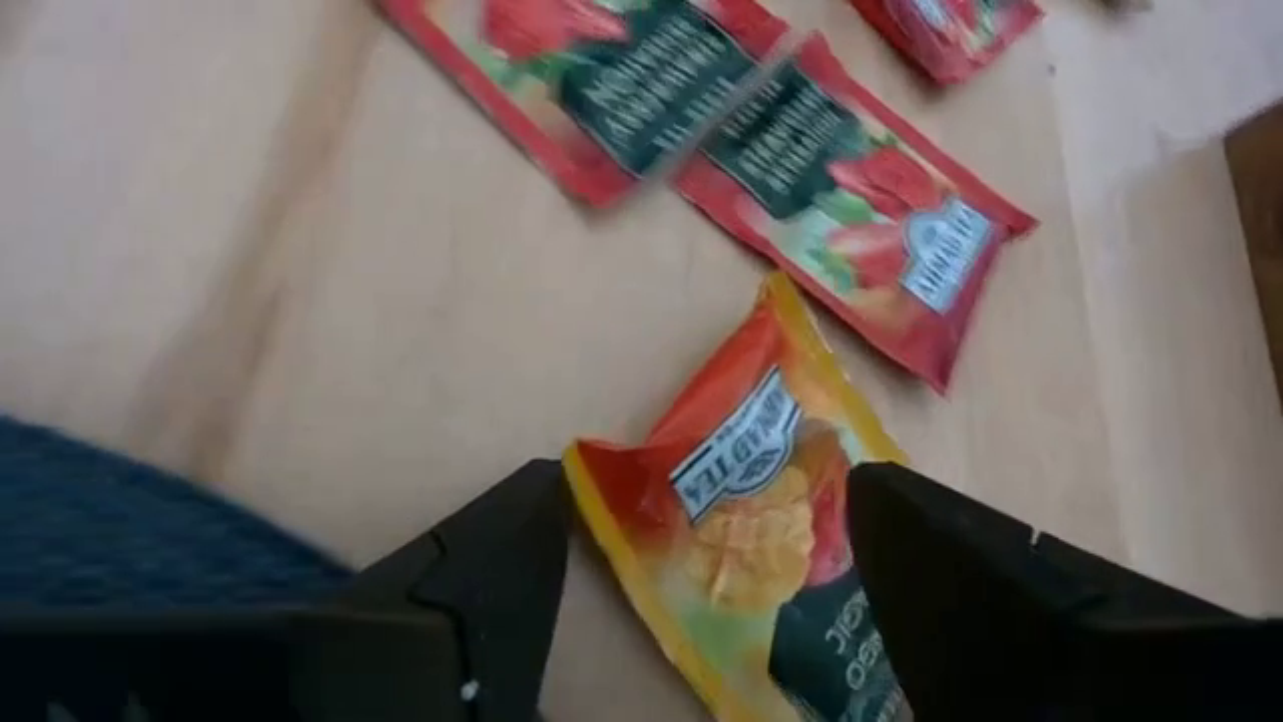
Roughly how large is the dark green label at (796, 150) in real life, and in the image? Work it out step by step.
Actual size ≈ 2.8 cm
Endpoints: (748, 102), (833, 187)
Size in pixels = √((833 - 748)² + (187 - 102)²) = 120 px
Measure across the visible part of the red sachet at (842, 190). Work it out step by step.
Actual size ≈ 7.0 cm
Endpoints: (741, 107), (975, 299)
Size in pixels = √((975 - 741)² + (299 - 107)²) = 303 px
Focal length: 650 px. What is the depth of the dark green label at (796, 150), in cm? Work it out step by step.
Distance from the camera = focal length × actual size / size in pixels = 650 × 2.8 / 120 = 15.2 cm
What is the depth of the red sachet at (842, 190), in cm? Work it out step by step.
Distance from the camera = focal length × actual size / size in pixels = 650 × 7.0 / 303 = 15.0 cm
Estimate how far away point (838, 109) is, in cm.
15.8
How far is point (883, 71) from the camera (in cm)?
17.3
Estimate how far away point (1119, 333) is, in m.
0.178
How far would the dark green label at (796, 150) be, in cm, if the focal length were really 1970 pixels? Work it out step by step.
Distance from the camera = focal length × actual size / size in pixels = 1970 × 2.8 / 120 = 46.0 cm
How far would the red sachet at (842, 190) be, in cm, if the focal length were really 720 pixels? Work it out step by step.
Distance from the camera = focal length × actual size / size in pixels = 720 × 7.0 / 303 = 16.6 cm
